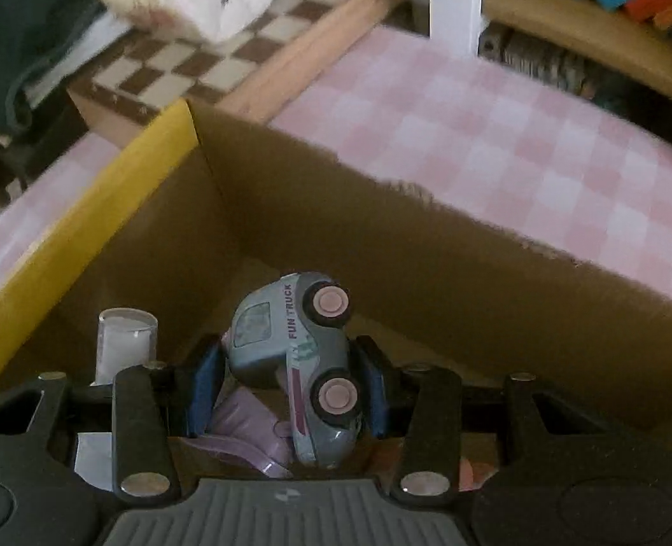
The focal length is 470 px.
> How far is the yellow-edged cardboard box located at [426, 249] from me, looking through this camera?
15.8 centimetres
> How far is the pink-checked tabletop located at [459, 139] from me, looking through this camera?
30.6 centimetres
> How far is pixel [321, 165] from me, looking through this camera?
15.6 centimetres
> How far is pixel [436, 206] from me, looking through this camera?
14.2 centimetres
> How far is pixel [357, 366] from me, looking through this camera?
12.0 centimetres
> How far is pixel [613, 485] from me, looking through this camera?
5.4 centimetres
